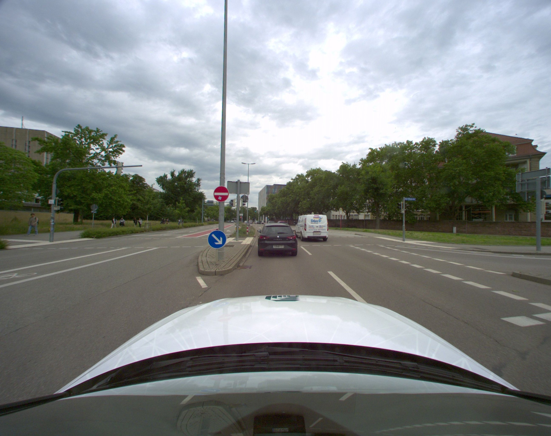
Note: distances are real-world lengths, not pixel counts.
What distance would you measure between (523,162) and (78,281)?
65767 mm

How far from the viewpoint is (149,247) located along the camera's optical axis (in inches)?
520

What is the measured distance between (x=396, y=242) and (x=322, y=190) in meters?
42.2

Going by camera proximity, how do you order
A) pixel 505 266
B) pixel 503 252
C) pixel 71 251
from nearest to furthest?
1. pixel 505 266
2. pixel 71 251
3. pixel 503 252

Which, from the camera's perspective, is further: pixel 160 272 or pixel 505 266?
pixel 505 266

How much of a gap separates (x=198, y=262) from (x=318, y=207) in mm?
55108

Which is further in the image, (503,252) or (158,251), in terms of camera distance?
(503,252)

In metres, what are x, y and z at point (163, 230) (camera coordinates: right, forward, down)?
(-17.65, 31.33, 2.01)

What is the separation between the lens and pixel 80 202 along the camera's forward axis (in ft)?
96.1

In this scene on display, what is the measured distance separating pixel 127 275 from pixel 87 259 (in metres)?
4.90

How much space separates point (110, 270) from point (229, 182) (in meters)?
10.2

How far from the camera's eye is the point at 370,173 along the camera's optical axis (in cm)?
2805

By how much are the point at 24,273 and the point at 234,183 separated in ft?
37.0

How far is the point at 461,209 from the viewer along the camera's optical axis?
4532 centimetres

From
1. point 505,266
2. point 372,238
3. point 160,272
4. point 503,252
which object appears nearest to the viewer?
point 160,272

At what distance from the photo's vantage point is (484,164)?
3250cm

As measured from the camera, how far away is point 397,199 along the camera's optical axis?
147ft

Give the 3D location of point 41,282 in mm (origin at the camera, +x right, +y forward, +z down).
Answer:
(-6433, 5568, 1745)

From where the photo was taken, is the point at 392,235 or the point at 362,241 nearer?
the point at 362,241

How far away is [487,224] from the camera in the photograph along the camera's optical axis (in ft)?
115

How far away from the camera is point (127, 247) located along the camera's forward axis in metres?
13.0

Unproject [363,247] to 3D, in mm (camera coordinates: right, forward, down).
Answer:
(4976, 12134, 1758)

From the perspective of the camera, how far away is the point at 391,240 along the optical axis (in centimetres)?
1662
